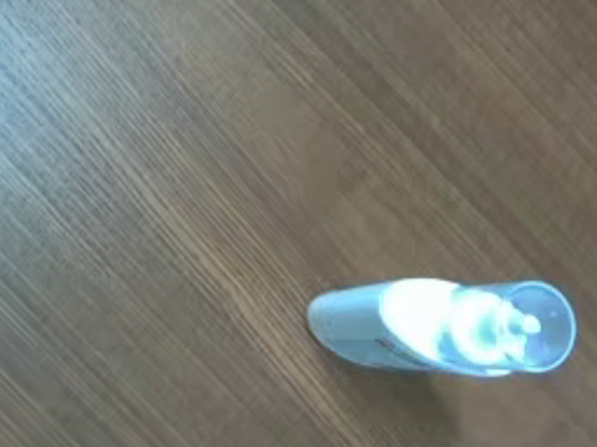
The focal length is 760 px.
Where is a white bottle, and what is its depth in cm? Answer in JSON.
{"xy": [417, 321], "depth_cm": 28.3}
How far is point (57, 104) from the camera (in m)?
0.369
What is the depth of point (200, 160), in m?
0.379
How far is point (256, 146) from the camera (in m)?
0.385
